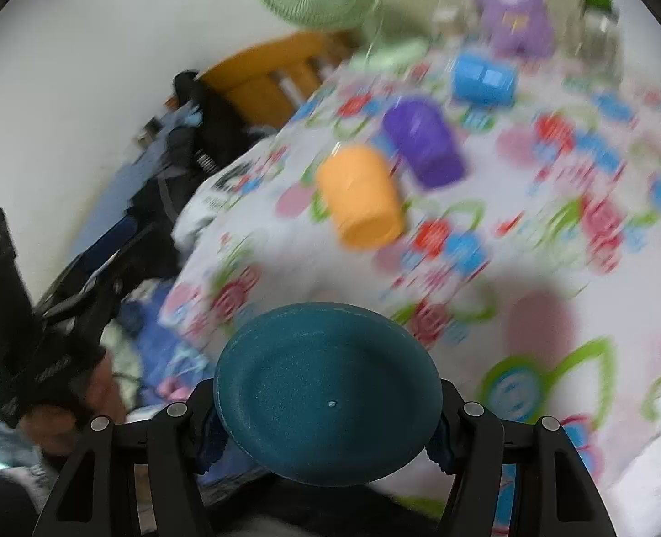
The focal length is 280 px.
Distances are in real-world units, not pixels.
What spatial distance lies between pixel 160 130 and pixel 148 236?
132.8cm

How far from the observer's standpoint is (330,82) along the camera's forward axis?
1.601ft

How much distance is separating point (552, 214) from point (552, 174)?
0.049 meters

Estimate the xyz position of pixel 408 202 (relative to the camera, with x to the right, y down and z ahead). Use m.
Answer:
(0.074, -0.062, 0.254)

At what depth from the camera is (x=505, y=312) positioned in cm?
16.9

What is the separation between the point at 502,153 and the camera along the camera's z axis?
22.9cm

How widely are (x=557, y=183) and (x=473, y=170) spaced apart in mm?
86

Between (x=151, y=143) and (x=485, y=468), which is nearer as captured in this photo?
(x=485, y=468)

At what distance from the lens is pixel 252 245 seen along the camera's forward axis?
328 mm

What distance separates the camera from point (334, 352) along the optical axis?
0.253 feet

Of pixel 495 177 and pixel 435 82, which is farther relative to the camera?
pixel 435 82

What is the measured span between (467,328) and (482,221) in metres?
0.093

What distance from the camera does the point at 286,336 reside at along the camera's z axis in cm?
7.7

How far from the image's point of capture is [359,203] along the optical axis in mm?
208

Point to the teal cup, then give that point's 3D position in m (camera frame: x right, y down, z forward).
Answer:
(327,393), at (-0.001, 0.035, 0.074)

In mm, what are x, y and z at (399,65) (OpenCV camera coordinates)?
(130, -377, 411)

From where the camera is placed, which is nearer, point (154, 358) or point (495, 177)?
point (495, 177)

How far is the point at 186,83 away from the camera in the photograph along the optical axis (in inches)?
28.95
